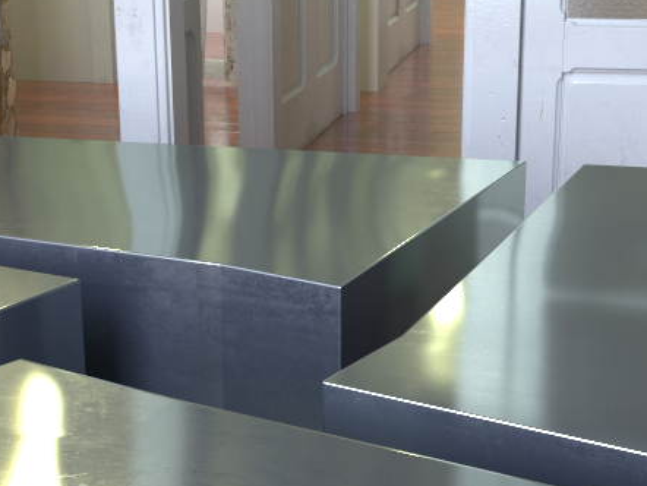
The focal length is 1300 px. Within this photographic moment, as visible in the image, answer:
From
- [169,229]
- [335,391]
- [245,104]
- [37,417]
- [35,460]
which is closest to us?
[35,460]

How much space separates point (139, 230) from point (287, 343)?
27cm

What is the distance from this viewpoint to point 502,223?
1.85 metres

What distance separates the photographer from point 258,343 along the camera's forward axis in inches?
58.2

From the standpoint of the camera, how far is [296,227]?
63.2 inches

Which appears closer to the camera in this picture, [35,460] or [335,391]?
[35,460]

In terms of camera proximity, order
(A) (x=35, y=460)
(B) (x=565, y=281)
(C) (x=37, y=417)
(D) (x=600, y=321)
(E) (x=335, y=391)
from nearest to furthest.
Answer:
(A) (x=35, y=460), (C) (x=37, y=417), (E) (x=335, y=391), (D) (x=600, y=321), (B) (x=565, y=281)

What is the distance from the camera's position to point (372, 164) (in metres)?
1.90

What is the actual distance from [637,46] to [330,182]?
1140 mm

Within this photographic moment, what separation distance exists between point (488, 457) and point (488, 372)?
0.10m

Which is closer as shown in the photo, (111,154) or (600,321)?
(600,321)

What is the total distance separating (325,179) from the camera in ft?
5.99

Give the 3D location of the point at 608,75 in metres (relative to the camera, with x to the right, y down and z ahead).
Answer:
(0.58, -0.35, 2.76)

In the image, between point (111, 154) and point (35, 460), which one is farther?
point (111, 154)

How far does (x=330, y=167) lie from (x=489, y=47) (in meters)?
0.99

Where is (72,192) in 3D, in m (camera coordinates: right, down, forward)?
(-0.35, -0.07, 1.77)

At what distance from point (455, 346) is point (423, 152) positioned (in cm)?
349

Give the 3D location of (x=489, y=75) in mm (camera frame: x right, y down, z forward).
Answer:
(348, -355, 2790)

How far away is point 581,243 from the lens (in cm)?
154

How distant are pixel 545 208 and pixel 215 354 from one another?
47 cm

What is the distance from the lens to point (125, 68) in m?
2.98

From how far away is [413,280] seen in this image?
62.4 inches

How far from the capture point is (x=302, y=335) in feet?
4.74
